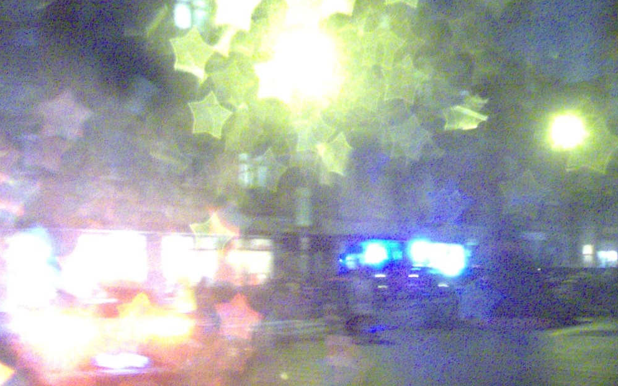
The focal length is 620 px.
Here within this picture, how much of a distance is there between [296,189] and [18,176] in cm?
1408

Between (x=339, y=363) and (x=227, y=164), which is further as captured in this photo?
(x=227, y=164)

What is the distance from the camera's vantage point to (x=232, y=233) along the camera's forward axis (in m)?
29.1

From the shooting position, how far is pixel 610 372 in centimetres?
818

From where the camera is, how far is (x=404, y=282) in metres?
29.7

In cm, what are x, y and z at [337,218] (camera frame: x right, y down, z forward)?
(154, 140, 3495)

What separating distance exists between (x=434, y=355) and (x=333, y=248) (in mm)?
23549

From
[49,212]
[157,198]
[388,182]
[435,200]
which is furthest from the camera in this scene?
[435,200]

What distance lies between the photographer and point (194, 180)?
28580 mm

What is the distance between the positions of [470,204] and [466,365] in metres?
38.4

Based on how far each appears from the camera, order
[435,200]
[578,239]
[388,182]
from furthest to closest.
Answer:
[578,239]
[435,200]
[388,182]

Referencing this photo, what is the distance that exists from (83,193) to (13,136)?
3.38 meters

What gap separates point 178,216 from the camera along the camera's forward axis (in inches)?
1059

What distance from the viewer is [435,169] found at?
42819 mm

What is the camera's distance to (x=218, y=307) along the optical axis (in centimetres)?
2199

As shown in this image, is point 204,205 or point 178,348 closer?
point 178,348

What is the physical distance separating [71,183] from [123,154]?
2871 mm

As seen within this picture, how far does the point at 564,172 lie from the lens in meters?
50.0

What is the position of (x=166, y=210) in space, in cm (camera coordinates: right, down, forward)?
(-615, 73, 2631)

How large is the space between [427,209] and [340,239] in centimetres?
900

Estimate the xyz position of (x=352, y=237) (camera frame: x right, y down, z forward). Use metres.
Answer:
(2.47, 2.49, 35.68)

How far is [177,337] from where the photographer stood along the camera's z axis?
6.94 metres

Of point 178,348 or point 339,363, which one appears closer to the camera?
point 178,348
